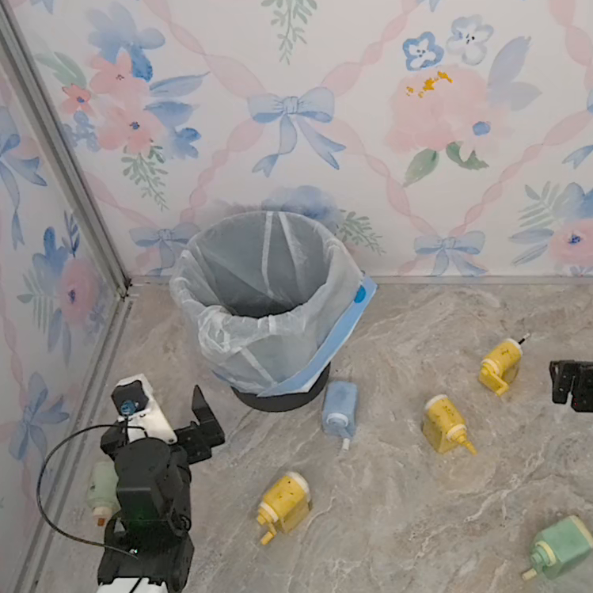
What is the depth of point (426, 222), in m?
1.161
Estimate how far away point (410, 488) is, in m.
0.943
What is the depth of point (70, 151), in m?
1.020
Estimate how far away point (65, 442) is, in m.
0.598
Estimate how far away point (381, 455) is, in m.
0.982
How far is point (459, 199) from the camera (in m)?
1.120
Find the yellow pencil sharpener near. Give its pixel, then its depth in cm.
(285, 507), 84.8 cm
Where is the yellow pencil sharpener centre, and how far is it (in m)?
(443, 425), 0.932 m
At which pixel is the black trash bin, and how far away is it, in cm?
(269, 404), 103.4 cm
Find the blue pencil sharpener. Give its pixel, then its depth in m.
(341, 399), 0.959 m
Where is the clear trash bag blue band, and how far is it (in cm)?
(279, 294), 103.1 cm
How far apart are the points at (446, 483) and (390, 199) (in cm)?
53.1
